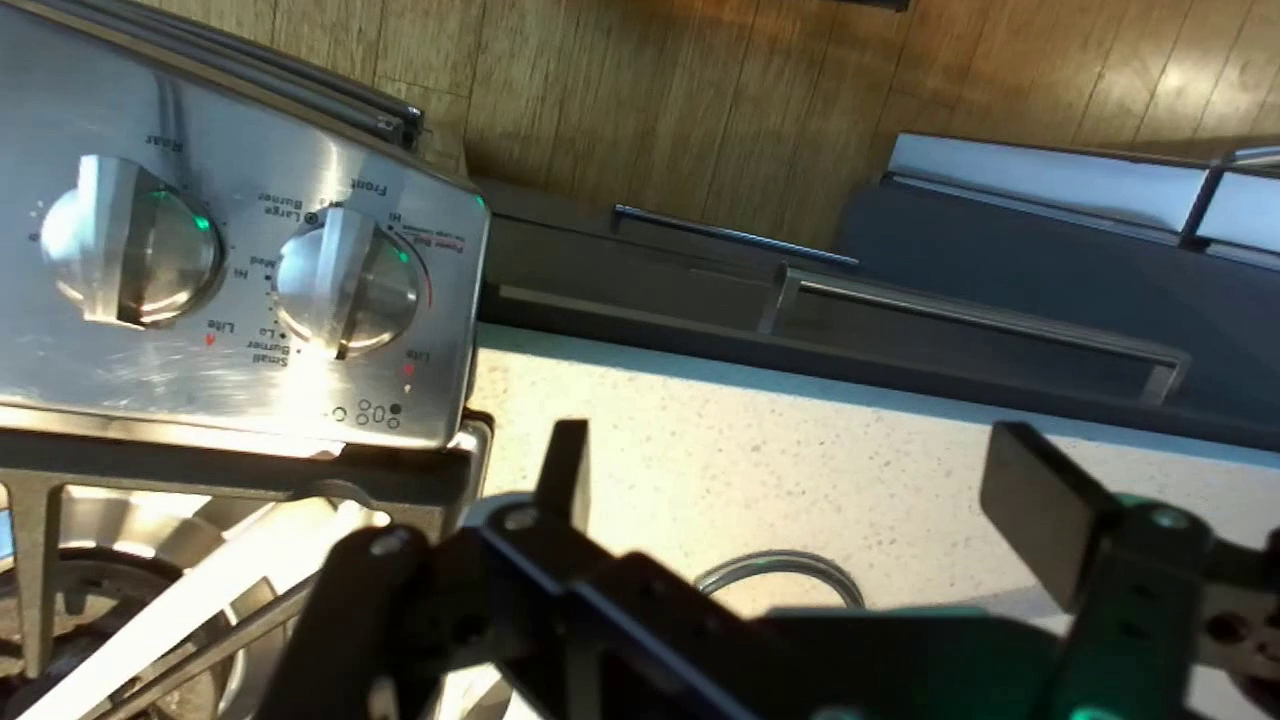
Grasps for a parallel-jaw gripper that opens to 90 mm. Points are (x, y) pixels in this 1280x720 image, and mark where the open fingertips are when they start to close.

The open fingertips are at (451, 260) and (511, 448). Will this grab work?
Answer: No

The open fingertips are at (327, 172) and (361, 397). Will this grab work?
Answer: Yes

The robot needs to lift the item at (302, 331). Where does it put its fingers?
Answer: [[338, 387], [352, 185]]

